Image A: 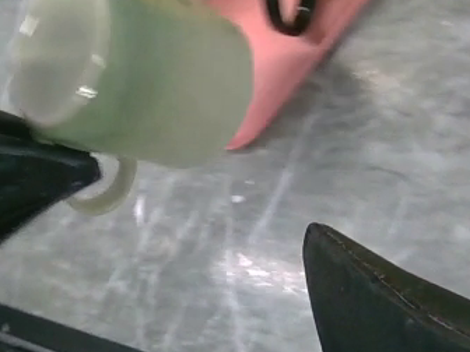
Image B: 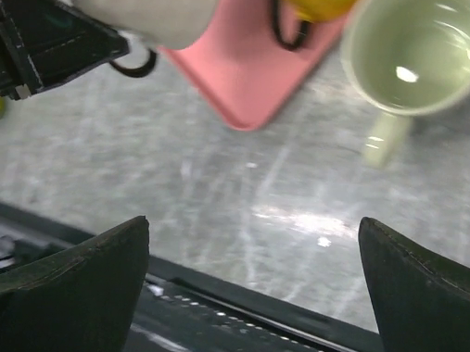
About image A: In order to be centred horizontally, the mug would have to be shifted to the right.
